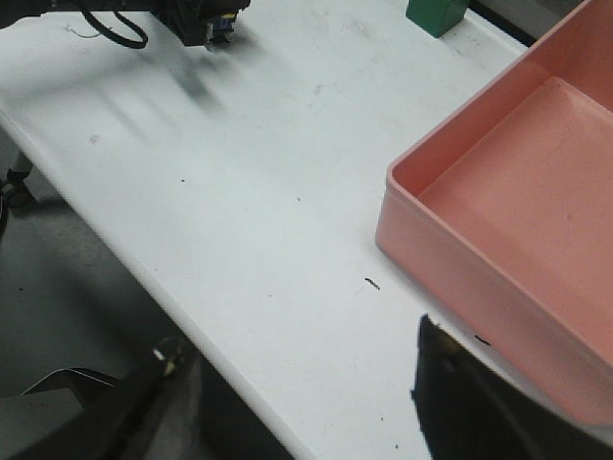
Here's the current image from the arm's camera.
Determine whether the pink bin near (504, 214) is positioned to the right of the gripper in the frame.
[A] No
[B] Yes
[B]
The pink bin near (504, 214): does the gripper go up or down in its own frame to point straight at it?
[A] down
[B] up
[A]
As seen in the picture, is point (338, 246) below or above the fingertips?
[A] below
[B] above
[B]
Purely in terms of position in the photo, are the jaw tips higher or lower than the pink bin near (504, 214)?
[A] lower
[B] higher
[A]
